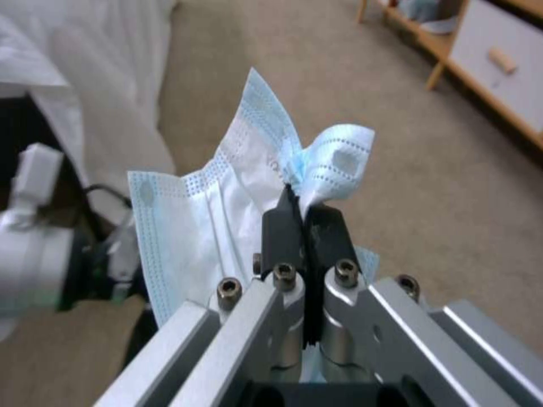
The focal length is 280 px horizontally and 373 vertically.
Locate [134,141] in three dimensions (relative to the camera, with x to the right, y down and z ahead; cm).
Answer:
(-33.6, -11.7, 67.1)

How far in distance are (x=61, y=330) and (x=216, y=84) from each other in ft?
3.060

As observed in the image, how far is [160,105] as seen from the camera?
114.7 centimetres

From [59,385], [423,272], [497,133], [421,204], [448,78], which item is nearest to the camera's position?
[59,385]

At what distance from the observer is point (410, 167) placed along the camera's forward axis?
3.304ft

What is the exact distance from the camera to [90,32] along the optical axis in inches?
22.29

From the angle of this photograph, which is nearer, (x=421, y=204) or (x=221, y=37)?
(x=421, y=204)

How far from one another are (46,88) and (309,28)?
156.2cm

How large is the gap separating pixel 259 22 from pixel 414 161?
1201 millimetres

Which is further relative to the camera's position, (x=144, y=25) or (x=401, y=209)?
(x=144, y=25)

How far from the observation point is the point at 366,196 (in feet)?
2.974

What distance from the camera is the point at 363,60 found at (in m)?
1.503

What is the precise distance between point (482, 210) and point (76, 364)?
1175 mm

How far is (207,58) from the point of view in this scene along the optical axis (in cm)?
142.1

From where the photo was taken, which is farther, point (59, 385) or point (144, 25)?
point (144, 25)

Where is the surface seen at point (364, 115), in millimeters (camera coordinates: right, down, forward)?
(398, -288, 1185)

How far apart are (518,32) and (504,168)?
13.84 inches

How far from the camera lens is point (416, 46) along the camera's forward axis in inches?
64.86

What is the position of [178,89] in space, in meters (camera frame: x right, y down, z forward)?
(-0.418, -0.389, 1.232)

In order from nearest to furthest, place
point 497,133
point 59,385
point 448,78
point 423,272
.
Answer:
point 59,385, point 423,272, point 497,133, point 448,78

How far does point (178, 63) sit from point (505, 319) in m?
1.455

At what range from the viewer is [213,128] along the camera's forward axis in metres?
1.080

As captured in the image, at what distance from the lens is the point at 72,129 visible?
53.6 cm
